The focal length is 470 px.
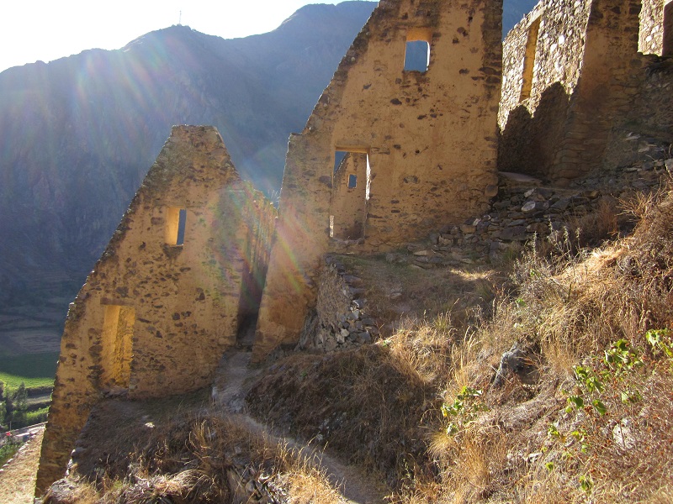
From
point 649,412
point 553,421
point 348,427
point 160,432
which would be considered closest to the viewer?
point 649,412

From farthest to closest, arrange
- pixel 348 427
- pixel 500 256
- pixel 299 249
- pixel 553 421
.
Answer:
pixel 299 249 → pixel 500 256 → pixel 348 427 → pixel 553 421

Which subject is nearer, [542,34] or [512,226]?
[512,226]

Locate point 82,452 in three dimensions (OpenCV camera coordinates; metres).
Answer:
(-3.77, 2.97, 7.03)

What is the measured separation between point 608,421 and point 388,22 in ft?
25.9

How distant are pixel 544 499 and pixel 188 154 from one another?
26.7 ft

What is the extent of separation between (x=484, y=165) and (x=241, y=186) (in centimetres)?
454

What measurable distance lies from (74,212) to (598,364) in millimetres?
66133

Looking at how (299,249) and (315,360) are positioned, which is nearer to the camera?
(315,360)

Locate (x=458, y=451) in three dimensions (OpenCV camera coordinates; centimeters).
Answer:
(88, 144, 342)

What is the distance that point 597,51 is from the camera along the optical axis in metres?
8.49

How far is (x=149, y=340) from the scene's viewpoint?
8.83 m

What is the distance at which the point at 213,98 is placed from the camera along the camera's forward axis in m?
63.1

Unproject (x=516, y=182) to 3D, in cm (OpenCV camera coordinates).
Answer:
(332, -128, 878)

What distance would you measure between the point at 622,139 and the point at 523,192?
2.04 meters

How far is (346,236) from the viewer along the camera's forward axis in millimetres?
13766

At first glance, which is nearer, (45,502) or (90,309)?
(45,502)

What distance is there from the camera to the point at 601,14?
329 inches

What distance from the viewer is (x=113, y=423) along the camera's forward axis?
25.7ft

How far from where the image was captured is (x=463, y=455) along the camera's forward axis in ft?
10.8

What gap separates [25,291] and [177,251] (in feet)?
166

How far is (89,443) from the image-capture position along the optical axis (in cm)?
728

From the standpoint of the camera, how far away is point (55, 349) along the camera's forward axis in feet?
129
